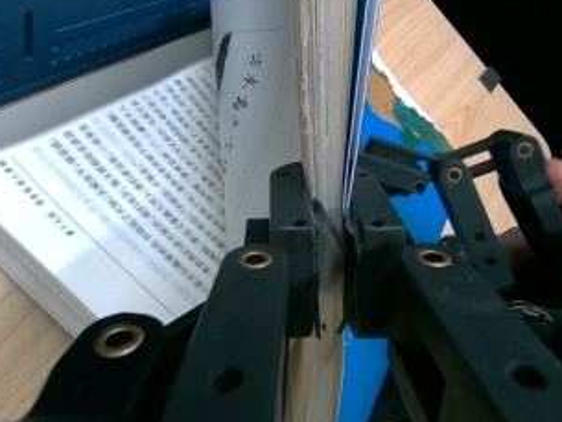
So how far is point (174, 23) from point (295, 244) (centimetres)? Approx. 19.2 centimetres.
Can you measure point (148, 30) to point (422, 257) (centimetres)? Approx. 19.7 centimetres.
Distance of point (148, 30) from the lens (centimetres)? Approx. 21.2 centimetres.
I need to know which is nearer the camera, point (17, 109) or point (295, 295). Point (295, 295).
